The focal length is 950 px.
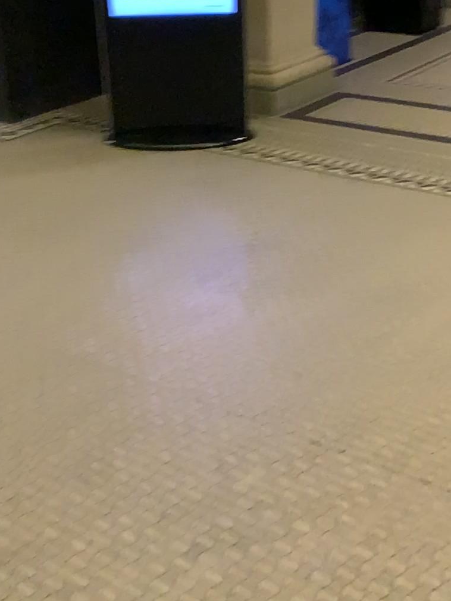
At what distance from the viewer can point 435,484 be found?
234 centimetres

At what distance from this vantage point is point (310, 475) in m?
2.39

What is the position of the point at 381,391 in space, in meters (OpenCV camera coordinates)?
(0.45, 0.26, 2.73)

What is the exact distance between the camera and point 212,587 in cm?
206

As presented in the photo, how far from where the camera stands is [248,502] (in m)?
2.31

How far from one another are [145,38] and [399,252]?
6.31 ft

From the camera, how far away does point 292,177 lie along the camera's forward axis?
4.42 m

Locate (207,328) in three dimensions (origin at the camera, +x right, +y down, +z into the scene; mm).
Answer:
(-56, 89, 3097)

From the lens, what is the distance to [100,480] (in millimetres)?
2407

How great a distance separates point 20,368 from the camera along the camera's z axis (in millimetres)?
2920

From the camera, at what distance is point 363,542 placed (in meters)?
2.16

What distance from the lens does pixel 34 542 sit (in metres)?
2.21

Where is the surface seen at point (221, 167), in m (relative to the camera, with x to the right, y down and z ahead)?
(-0.02, -0.64, 4.57)
